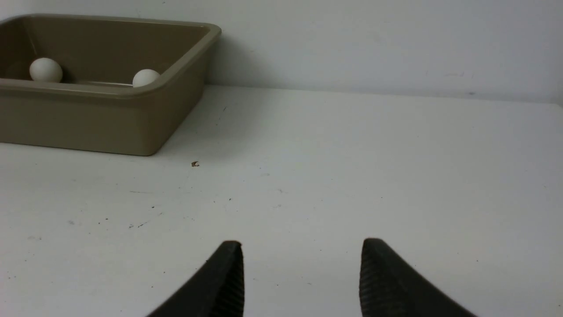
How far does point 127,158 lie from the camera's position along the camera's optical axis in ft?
1.437

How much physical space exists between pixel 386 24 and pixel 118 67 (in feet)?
1.256

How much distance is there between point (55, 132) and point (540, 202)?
0.494 metres

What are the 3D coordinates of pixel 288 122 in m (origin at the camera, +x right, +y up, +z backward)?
(-0.002, 0.055, -0.506)

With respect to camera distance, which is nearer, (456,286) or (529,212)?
(456,286)

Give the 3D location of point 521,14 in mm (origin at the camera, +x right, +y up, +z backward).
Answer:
(289, 189, -498)

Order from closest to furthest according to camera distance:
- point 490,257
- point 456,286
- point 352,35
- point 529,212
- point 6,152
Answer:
point 456,286 → point 490,257 → point 529,212 → point 6,152 → point 352,35

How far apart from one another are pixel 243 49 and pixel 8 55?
1.050ft

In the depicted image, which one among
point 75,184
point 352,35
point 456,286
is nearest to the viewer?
point 456,286

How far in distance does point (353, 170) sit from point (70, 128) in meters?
0.299

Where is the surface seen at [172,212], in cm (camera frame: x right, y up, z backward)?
(-10.7, -4.3, -36.4)

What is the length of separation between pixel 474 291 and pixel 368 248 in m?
0.228

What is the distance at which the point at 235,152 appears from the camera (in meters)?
0.449

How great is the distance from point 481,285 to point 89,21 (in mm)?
566

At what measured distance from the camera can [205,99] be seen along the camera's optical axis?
561 mm

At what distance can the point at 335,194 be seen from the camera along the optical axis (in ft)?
1.265

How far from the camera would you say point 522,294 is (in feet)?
0.956

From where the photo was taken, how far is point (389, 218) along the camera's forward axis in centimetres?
35.8

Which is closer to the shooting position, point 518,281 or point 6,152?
point 518,281

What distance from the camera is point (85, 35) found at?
1.845 ft

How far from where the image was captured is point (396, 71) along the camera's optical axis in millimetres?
564

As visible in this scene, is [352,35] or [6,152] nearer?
[6,152]

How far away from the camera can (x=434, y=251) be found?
1.070 feet
